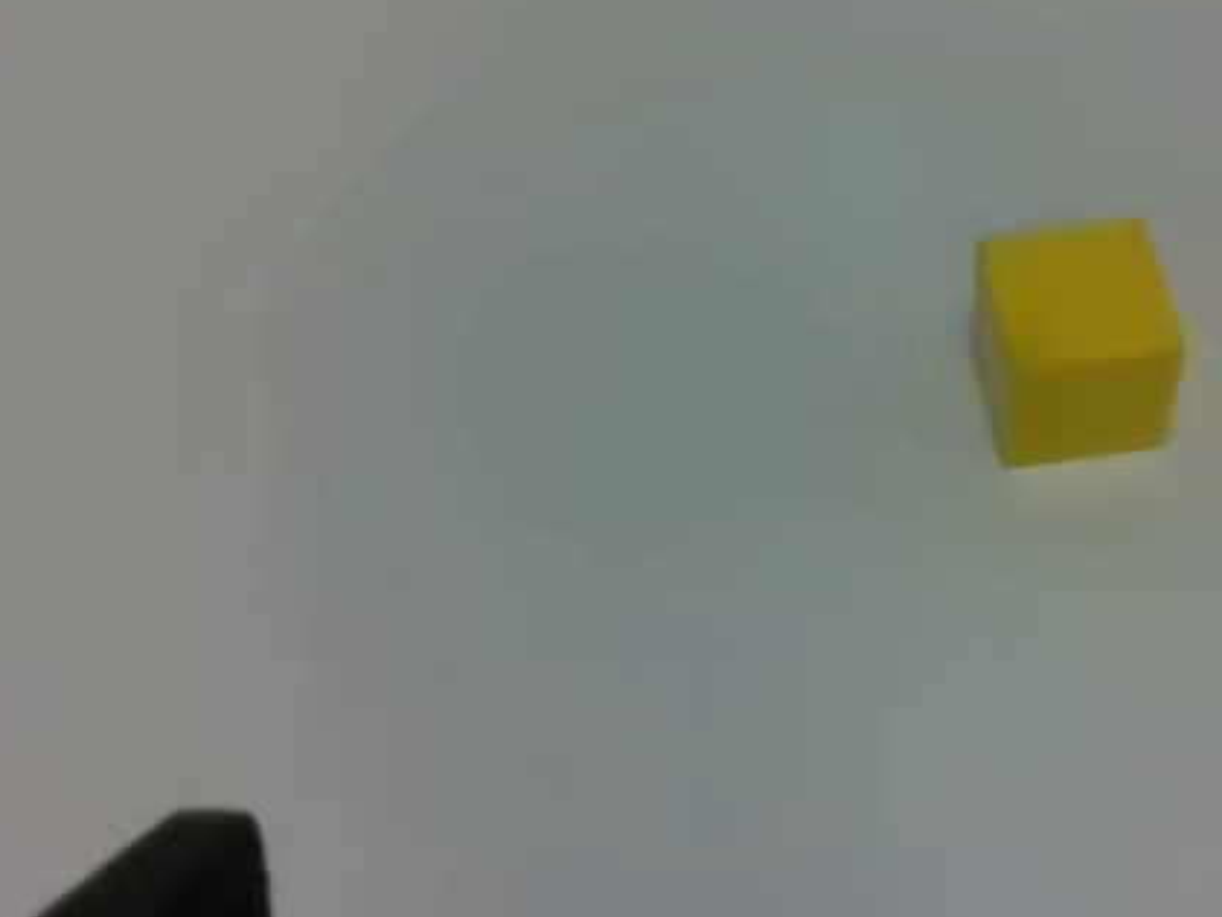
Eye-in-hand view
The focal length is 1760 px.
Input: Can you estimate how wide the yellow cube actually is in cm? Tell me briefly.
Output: Maybe 4.8 cm.
